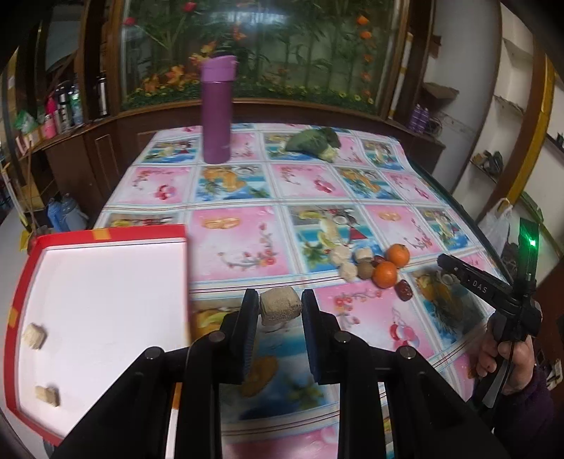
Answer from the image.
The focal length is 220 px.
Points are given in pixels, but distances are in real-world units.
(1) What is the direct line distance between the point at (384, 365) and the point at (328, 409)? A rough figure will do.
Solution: 13cm
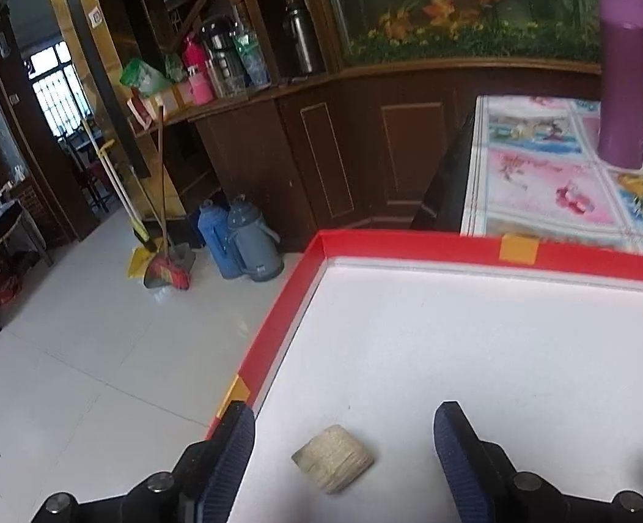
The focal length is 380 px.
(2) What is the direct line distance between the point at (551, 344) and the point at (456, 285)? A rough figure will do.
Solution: 7cm
